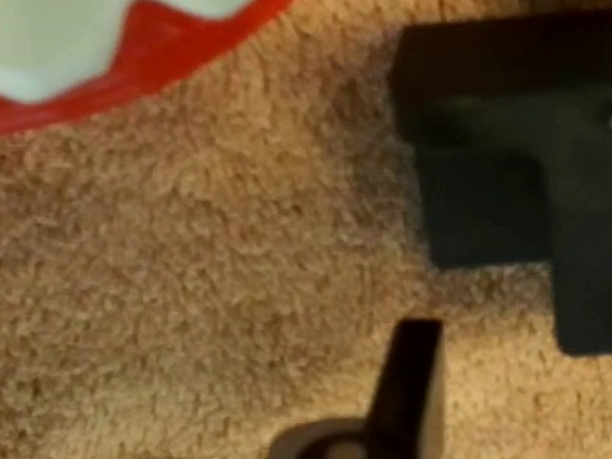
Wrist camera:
Find the real distance, not the image one, between pixel [539, 325] and pixel [27, 427]. Measure in millimetres. No need to be exact. Don't use digits.
Answer: one hundred six millimetres
Guess how far pixel [539, 325] is from the lens. Measure in millimetres. No need to be exact. Don't use digits.
Answer: two hundred ten millimetres
How far into the scene is pixel [27, 427], counting from the camera, in millimetres? No need to be exact. Don't use digits.
Answer: two hundred twenty-two millimetres
From the camera's point of view, is pixel [126, 244] more than 470 millimetres away? (Y/N)
Answer: N
